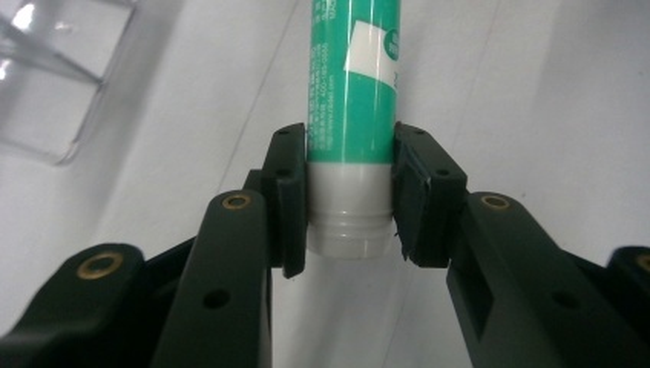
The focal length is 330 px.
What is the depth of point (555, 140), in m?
0.15
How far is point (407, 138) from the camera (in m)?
0.09
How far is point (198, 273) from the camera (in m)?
0.05
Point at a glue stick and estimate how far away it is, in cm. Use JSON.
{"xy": [354, 25], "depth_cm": 7.5}
